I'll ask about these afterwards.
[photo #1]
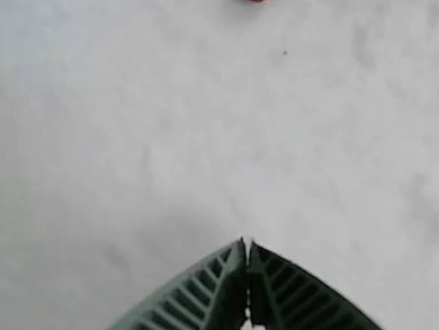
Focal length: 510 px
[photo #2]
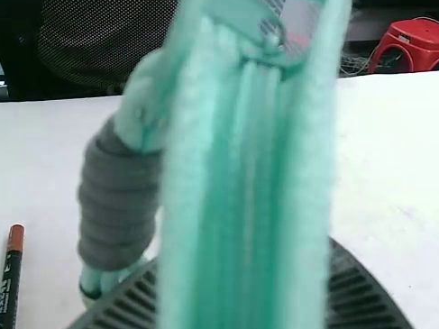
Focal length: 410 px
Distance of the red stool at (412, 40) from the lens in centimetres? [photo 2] 164.9 centimeters.
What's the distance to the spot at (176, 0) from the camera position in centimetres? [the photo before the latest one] 15.9 centimeters.
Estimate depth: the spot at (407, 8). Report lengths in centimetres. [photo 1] 14.8 centimeters.
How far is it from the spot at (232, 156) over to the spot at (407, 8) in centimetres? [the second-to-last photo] 7.0 centimeters.
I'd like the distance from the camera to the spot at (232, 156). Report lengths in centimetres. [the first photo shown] 14.8 centimeters.
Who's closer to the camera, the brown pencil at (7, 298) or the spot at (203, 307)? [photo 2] The spot at (203, 307).
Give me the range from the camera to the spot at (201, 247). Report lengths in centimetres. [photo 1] 14.4 centimeters.
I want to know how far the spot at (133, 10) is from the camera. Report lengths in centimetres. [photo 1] 16.0 centimeters.
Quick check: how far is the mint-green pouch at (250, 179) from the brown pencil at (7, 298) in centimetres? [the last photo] 22.5 centimeters.
